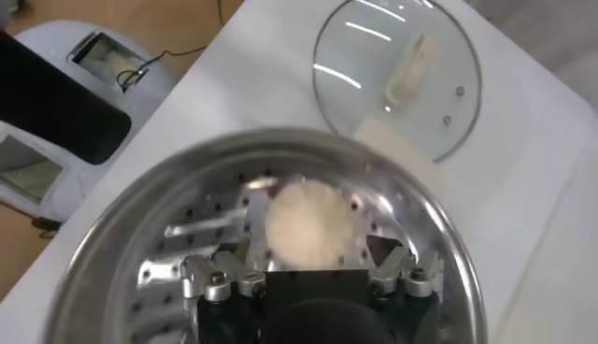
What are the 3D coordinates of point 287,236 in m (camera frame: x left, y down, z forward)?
(0.012, 0.048, 0.248)

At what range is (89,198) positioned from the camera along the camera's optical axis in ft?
1.306

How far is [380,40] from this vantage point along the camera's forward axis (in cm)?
48.7

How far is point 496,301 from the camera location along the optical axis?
45.4 cm

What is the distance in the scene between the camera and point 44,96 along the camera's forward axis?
2.281 ft

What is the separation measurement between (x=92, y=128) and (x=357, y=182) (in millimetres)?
843

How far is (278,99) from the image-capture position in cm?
45.0

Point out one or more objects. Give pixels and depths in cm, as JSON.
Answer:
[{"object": "freed baozi", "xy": [310, 224], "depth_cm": 24.6}]

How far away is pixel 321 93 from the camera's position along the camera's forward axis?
0.458 metres

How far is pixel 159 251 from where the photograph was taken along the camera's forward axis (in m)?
0.258

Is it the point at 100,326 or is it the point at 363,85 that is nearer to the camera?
the point at 100,326

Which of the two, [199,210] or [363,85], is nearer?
[199,210]

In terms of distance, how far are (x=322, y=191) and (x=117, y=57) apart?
3.580 ft

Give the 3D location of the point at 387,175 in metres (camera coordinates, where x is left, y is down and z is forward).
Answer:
(-0.066, 0.000, 0.242)

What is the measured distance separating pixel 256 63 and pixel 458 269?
0.370 meters

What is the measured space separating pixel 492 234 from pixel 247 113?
410 mm

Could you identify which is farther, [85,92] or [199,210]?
[85,92]

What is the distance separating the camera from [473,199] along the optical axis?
473 millimetres
